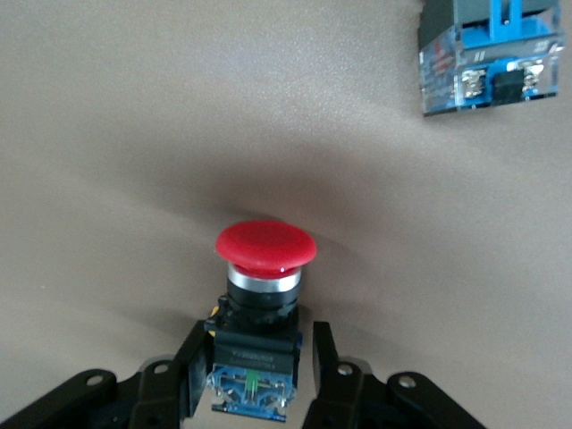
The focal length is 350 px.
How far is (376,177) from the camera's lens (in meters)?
0.145

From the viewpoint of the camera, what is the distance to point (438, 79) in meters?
0.117

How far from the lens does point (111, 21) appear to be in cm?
13.9

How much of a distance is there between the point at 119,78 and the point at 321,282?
0.124 metres

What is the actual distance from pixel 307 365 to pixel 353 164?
0.328ft

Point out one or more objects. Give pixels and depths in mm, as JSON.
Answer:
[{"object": "red button", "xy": [265, 246], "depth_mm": 130}]

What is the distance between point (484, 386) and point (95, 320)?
0.636 feet

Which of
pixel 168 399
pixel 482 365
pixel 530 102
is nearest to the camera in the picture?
pixel 168 399

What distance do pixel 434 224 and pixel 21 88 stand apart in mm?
187

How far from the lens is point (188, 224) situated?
0.514 feet

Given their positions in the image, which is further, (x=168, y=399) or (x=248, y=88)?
(x=248, y=88)

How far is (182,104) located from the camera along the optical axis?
144 mm

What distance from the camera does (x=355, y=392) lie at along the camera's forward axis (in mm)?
104

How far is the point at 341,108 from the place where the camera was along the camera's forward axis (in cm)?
14.0

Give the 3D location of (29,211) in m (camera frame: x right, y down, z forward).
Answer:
(-0.122, -0.002, 0.161)

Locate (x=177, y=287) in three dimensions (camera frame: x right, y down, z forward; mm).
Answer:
(-53, 34, 164)

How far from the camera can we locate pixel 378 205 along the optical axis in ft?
0.486
